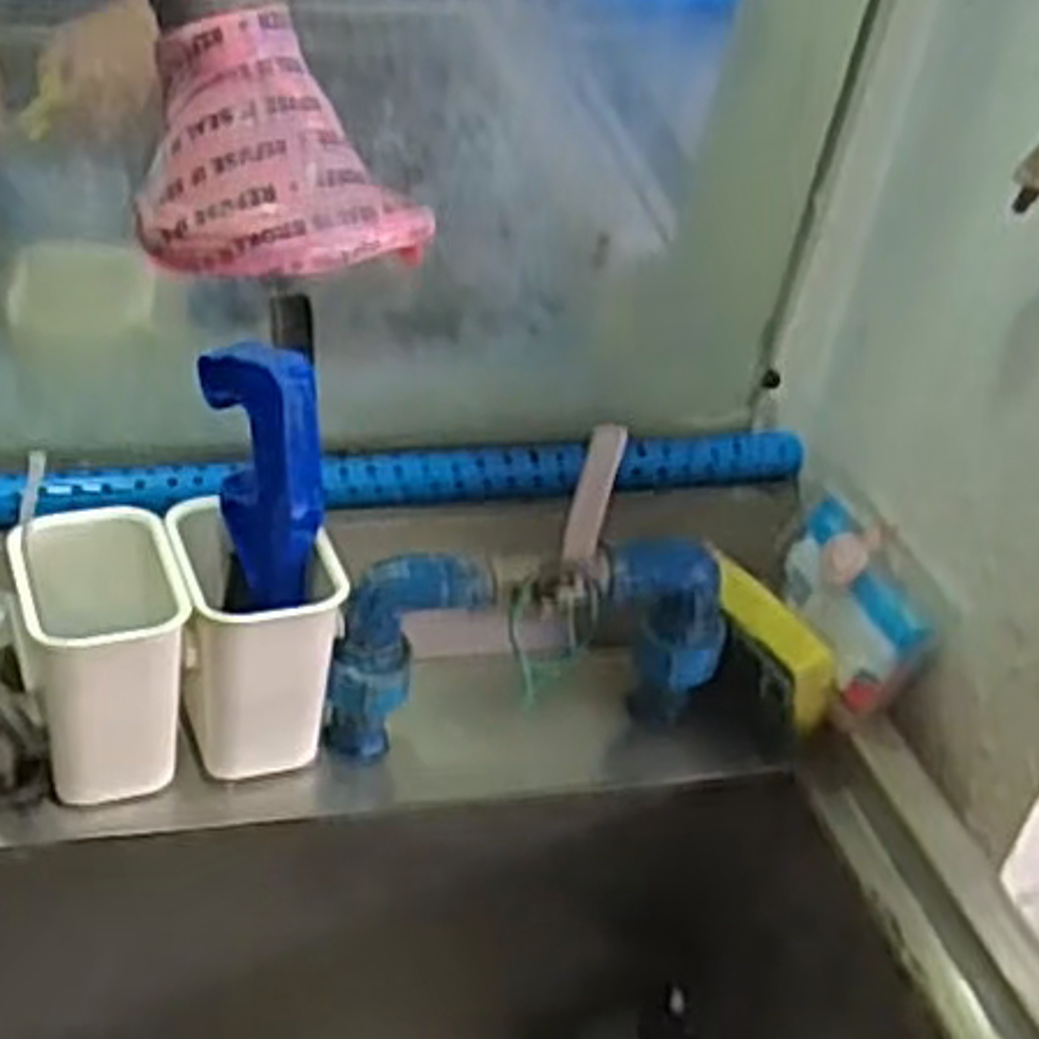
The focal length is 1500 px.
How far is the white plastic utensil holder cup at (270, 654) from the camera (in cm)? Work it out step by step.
Opposite edges: (215, 496), (242, 781)
True size ≈ 13.7 cm
Size in pixels = √((242 − 215)² + (781 − 496)²) = 286 px
Distance from the camera = focal length × true size / size in pixels = 1500 × 13.7 / 286 = 71.9 cm
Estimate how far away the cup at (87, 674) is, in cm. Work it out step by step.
Opposite edges: (90, 508), (123, 802)
True size ≈ 13.7 cm
Size in pixels = √((123 − 90)² + (802 − 508)²) = 296 px
Distance from the camera = focal length × true size / size in pixels = 1500 × 13.7 / 296 = 69.4 cm
